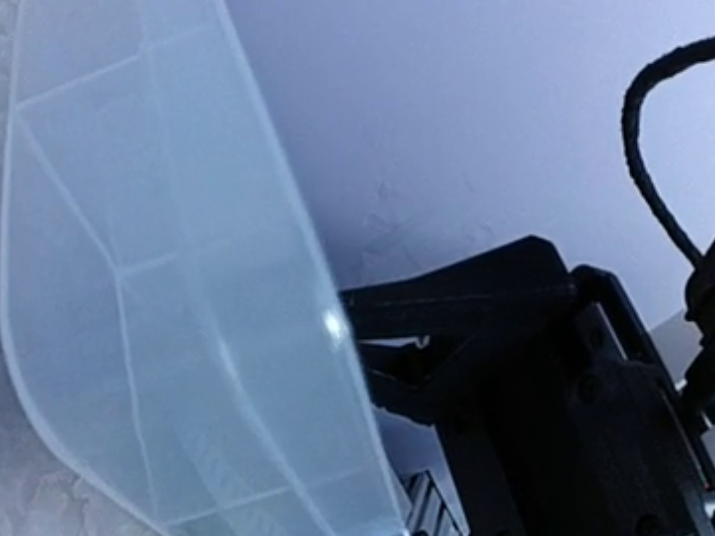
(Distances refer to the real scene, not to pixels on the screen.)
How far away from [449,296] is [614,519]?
0.069 meters

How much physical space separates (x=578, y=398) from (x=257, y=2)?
0.648 meters

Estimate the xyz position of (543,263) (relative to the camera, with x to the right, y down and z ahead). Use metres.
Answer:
(0.049, -0.001, 0.181)

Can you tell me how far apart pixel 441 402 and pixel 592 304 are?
0.171 ft

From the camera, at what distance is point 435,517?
0.701 metres

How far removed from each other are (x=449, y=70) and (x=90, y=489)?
533mm

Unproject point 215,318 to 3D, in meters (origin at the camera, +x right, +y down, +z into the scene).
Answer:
(-0.011, 0.004, 0.053)

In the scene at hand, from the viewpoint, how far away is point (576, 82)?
0.655m

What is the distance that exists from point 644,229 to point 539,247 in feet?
1.749

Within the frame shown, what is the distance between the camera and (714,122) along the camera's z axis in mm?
628

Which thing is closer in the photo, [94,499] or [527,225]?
[94,499]

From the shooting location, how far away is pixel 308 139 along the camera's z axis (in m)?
0.722

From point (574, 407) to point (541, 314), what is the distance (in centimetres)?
2.6

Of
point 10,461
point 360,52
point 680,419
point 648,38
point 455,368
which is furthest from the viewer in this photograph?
point 360,52

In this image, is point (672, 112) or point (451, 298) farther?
point (672, 112)

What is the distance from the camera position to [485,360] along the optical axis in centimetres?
19.1

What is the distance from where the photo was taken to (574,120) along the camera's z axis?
2.169 ft

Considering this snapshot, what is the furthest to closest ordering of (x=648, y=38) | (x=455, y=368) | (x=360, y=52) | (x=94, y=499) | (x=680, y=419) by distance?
(x=360, y=52) → (x=648, y=38) → (x=94, y=499) → (x=455, y=368) → (x=680, y=419)

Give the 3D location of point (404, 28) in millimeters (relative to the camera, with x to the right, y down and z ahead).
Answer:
(48, -243, 685)

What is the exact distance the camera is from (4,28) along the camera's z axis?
39.5 centimetres

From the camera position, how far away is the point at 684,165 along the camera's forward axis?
2.101 feet

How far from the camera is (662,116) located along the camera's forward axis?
639mm

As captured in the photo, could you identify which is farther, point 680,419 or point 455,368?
point 455,368
